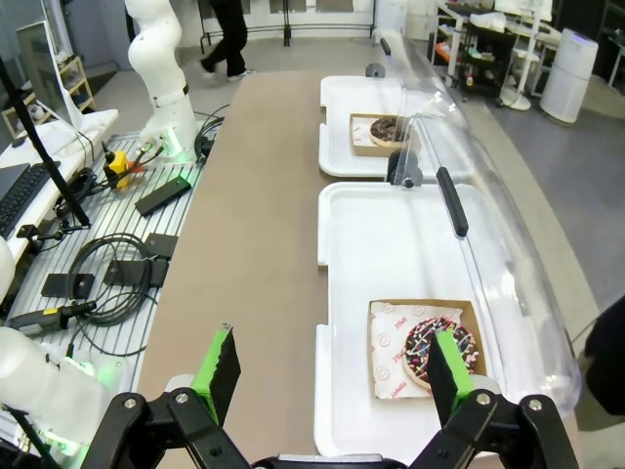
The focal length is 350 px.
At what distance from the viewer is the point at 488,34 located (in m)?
2.535

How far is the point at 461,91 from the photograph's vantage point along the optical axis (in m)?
2.875

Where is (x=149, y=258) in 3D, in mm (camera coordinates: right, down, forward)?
(-372, 38, 727)

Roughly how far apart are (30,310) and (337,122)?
2.840 ft

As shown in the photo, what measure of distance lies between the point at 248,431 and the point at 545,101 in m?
3.312

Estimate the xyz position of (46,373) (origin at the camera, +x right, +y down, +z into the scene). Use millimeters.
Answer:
(-398, 194, 385)

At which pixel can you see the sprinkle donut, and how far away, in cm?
[419, 346], 41.6 cm

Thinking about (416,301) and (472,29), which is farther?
(472,29)

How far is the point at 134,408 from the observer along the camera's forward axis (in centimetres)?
8.6

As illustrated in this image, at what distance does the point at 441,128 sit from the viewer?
0.459 m

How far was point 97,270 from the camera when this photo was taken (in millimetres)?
720

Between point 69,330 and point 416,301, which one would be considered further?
point 69,330

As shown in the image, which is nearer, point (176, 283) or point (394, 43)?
point (176, 283)

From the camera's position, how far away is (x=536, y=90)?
2.792 meters

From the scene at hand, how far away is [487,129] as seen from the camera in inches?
94.93

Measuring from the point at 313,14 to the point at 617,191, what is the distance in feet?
12.818

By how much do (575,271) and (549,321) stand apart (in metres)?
1.627

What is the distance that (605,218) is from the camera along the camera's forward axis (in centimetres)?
174.9
